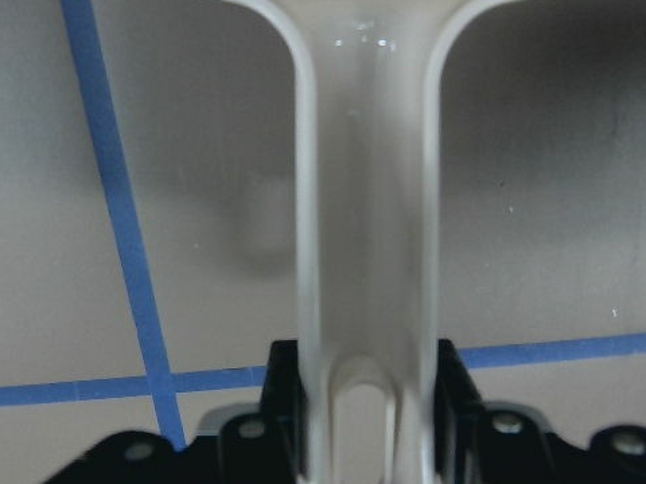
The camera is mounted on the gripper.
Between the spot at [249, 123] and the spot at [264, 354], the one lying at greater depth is the spot at [264, 354].
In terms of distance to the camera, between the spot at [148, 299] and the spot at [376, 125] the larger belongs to the spot at [148, 299].
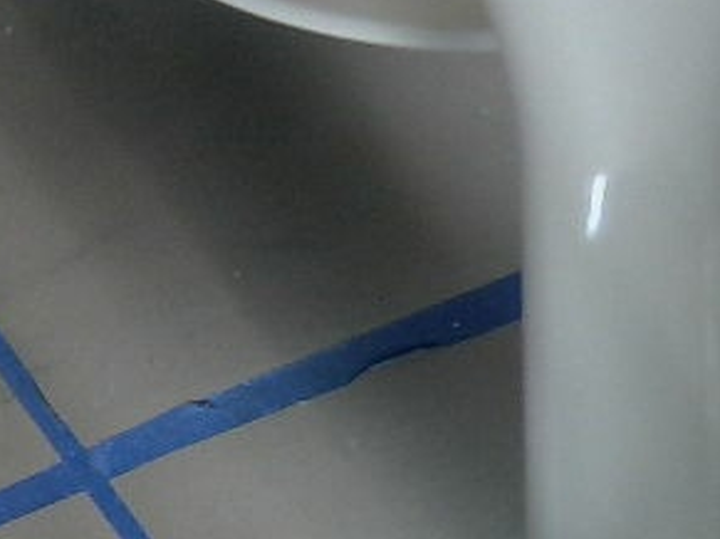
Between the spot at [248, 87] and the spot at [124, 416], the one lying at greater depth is the spot at [124, 416].
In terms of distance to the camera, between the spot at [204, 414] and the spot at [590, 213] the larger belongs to the spot at [204, 414].
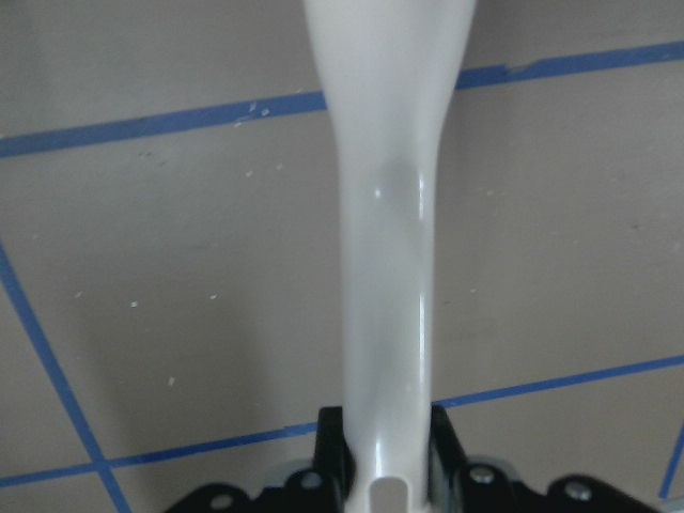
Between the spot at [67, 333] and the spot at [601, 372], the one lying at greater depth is the spot at [601, 372].
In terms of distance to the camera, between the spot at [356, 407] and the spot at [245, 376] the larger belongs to the spot at [245, 376].
